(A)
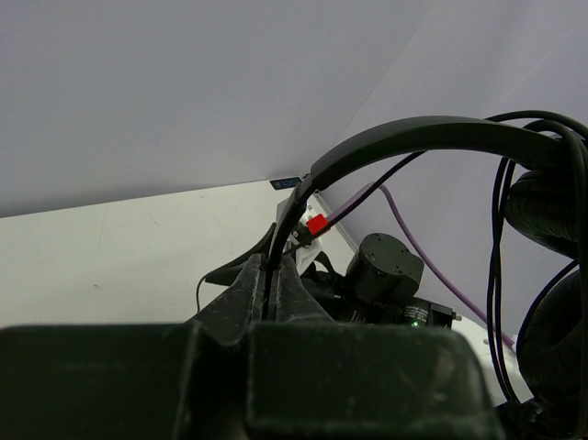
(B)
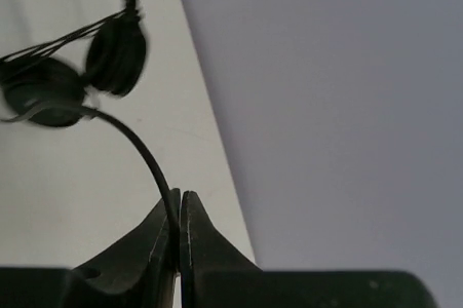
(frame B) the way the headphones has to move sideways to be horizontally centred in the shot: right.
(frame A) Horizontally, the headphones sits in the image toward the right.
